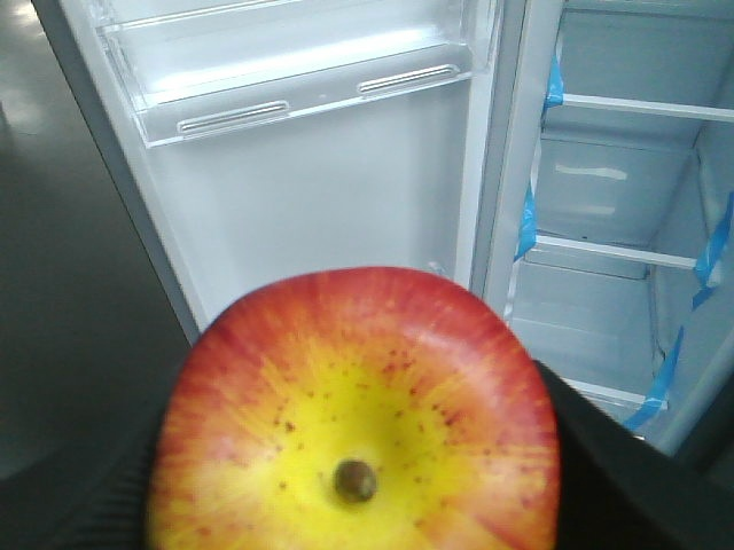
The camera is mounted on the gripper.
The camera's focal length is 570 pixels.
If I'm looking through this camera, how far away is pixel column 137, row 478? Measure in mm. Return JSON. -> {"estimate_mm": 81}
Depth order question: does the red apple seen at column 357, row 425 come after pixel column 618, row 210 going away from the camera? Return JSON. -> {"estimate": false}
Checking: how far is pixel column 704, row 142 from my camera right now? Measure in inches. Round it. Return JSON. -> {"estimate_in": 39}
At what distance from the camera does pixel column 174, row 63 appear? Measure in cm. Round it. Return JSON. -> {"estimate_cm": 41}
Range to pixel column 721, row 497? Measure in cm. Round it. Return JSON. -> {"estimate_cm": 7}
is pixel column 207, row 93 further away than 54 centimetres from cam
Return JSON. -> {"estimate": false}
